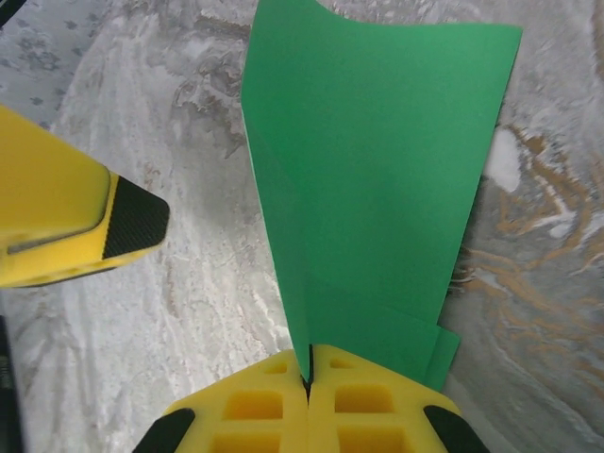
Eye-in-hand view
Compute the distance along the gripper's forward axis from the finger tips to the green paper located at 370,117. I need it in centimeters. -> around 7.3 cm
To get the tool pointing straight at the green paper located at 370,117, which way do I go and by how much? I need it in centimeters. -> 2.4 cm right, then 5.0 cm up
